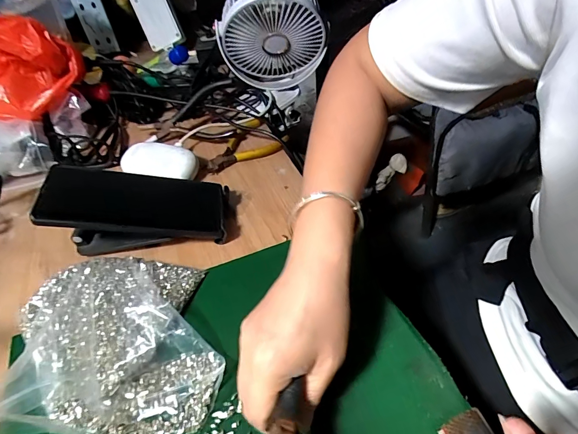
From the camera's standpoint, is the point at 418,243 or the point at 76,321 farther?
the point at 418,243

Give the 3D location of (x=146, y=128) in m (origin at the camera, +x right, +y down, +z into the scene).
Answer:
(-0.202, -0.125, 0.519)

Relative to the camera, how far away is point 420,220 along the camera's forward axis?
4.627 ft

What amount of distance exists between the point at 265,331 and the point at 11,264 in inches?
12.17

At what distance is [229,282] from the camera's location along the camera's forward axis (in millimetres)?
341

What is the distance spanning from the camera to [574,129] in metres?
0.196

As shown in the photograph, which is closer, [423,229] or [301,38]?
[301,38]

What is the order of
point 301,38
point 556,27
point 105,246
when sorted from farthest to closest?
point 301,38
point 105,246
point 556,27

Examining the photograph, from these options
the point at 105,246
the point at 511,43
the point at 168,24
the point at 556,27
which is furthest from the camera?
the point at 168,24

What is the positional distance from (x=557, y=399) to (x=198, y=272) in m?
0.306

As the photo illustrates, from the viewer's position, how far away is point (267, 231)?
38.3 cm

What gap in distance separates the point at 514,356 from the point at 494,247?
125 mm

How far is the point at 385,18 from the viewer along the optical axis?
11.28 inches

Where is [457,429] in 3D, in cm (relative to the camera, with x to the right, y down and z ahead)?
(11.3, 14.2, 24.0)

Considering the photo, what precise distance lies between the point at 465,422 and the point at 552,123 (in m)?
0.200

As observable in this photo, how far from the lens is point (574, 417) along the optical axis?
0.829 feet

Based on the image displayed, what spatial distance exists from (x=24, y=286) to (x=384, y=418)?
13.68 inches

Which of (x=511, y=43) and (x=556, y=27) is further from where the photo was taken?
(x=511, y=43)

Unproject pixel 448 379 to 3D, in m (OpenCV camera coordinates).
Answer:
(0.117, 0.119, 0.263)

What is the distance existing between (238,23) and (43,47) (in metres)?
0.241

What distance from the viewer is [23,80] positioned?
0.493 metres

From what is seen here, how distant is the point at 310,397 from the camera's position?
232 millimetres

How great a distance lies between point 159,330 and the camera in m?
0.295
